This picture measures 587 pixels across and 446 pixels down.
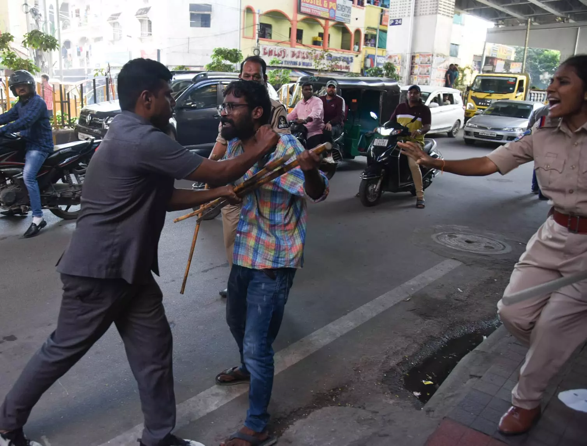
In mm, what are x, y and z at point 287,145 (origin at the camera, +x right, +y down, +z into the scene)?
(-32, -383, 2525)

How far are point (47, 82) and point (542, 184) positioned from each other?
1327cm

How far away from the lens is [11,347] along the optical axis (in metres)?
3.53

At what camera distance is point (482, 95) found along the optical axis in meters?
20.7

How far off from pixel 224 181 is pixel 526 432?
6.69 ft

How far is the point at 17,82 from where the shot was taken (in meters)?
5.75

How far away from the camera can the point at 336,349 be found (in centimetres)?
370

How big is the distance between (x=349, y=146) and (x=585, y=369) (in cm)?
913

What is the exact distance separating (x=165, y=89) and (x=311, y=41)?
33.9 metres

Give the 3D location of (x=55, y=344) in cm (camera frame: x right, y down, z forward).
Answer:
(-108, 55, 231)

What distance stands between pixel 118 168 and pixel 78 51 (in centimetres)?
4087

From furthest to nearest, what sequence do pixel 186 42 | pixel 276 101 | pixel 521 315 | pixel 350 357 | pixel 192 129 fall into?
1. pixel 186 42
2. pixel 192 129
3. pixel 276 101
4. pixel 350 357
5. pixel 521 315

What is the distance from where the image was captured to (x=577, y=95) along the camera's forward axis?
2.50 m

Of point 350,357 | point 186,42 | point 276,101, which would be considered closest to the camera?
point 350,357

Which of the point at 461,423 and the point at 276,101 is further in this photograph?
the point at 276,101

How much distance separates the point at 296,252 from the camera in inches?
99.9

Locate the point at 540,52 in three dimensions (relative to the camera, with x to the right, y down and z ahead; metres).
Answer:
(30.80, -21.24, 63.53)

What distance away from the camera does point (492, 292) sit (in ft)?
16.3

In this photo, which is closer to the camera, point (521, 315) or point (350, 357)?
point (521, 315)

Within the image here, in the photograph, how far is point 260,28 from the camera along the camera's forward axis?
94.6ft

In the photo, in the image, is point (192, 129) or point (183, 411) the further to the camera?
point (192, 129)

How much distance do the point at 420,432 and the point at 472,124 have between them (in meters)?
14.3

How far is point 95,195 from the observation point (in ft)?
7.21
